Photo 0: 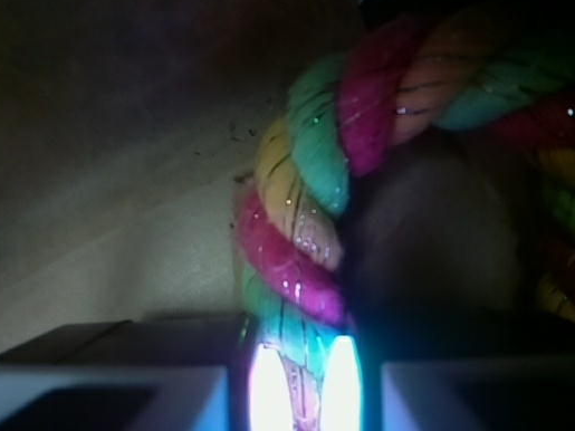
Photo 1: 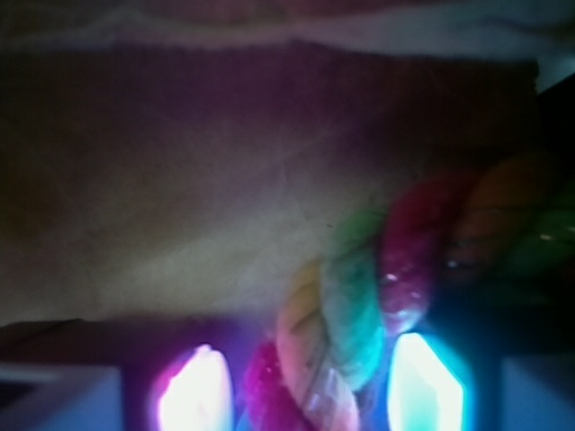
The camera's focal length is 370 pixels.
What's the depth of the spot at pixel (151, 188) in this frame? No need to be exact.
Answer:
7cm
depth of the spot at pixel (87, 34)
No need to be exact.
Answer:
6cm
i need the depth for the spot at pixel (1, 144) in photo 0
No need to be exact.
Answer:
7cm
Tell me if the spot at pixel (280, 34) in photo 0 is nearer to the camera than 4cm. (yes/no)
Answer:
no
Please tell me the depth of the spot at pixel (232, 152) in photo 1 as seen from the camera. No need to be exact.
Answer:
7cm
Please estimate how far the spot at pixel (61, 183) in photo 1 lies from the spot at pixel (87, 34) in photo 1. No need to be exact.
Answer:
3cm
